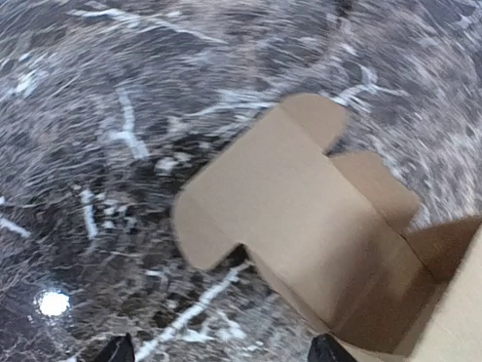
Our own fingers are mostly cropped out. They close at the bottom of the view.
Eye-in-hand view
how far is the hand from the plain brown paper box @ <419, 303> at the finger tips 23.3 centimetres
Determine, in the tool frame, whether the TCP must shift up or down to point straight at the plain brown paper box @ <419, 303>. down
